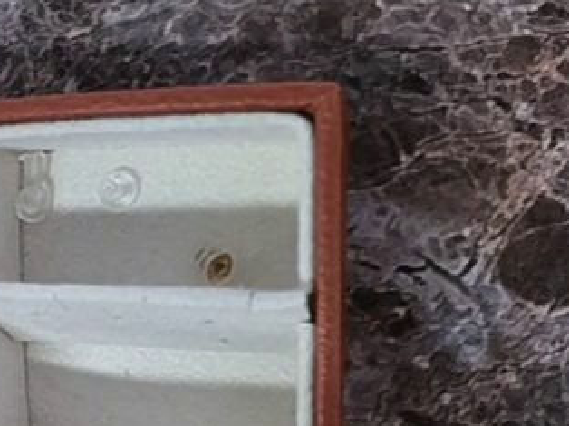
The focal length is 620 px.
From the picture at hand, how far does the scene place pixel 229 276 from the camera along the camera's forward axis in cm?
9.7

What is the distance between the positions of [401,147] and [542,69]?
0.027 meters

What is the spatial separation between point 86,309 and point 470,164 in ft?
0.202

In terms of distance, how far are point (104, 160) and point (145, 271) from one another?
1.9 centimetres

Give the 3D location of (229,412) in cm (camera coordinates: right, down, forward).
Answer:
(-0.9, 3.2, 9.6)

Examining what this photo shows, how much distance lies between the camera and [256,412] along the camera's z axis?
9.6cm

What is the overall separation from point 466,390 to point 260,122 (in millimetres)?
54

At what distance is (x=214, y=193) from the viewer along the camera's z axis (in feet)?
0.318

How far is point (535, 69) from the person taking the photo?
94 mm

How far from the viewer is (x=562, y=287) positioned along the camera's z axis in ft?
0.303

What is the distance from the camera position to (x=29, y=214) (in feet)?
0.325

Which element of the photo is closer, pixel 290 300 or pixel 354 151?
pixel 290 300

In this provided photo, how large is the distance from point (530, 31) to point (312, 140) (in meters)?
0.044

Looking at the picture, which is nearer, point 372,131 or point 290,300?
point 290,300

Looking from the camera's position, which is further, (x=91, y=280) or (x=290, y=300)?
(x=91, y=280)

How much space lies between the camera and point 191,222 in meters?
0.097

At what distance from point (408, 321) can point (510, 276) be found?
0.018 metres

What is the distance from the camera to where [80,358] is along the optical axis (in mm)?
98

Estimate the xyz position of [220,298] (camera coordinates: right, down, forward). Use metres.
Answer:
(-0.008, 0.011, 0.077)

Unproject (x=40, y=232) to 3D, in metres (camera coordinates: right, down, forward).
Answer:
(-0.041, 0.003, 0.100)

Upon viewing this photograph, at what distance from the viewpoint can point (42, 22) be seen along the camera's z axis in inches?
4.18
